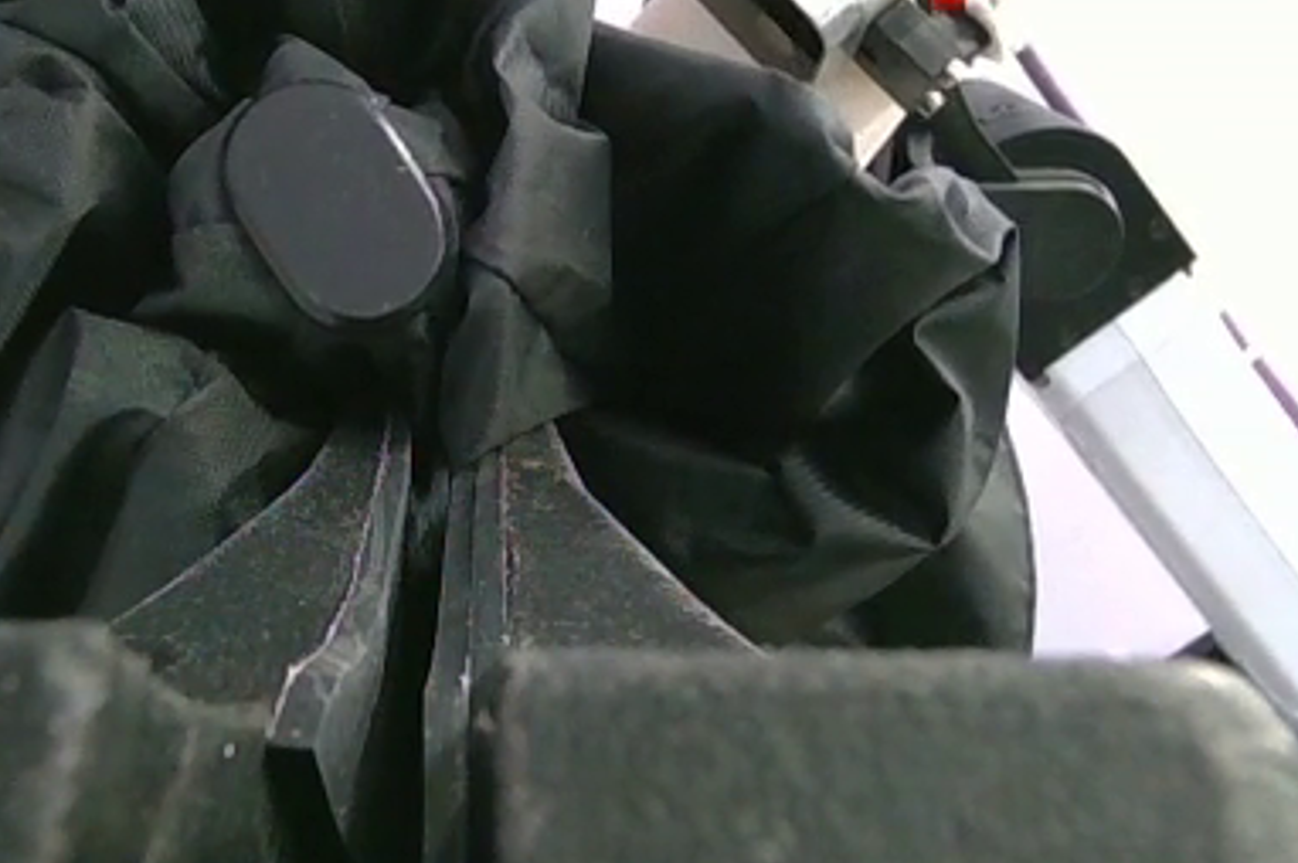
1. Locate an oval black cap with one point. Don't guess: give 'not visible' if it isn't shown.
(341, 205)
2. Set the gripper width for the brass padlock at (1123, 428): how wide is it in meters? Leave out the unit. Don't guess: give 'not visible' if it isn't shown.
not visible
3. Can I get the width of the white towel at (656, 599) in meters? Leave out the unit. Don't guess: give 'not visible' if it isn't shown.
not visible
